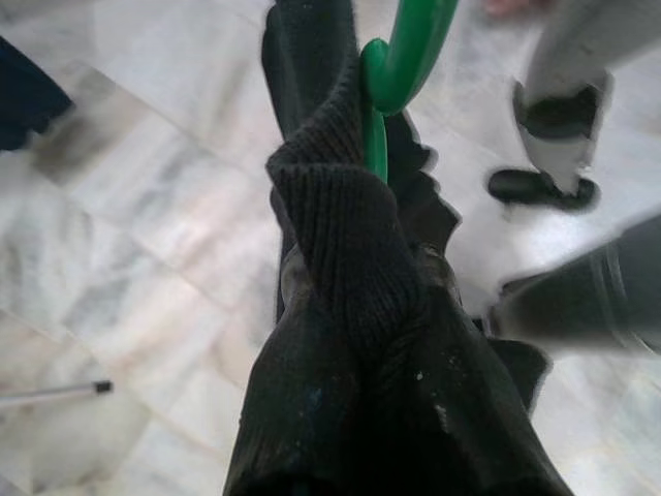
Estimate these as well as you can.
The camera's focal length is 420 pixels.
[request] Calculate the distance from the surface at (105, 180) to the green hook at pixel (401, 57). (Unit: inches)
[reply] 41.5 inches
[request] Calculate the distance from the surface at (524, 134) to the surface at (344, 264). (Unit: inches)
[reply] 20.9 inches
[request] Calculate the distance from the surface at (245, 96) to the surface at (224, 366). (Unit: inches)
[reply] 23.2 inches
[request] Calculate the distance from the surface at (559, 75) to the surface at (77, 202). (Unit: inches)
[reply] 39.2 inches
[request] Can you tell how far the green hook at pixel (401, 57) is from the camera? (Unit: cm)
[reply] 6.9 centimetres
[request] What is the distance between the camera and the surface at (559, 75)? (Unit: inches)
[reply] 15.8 inches
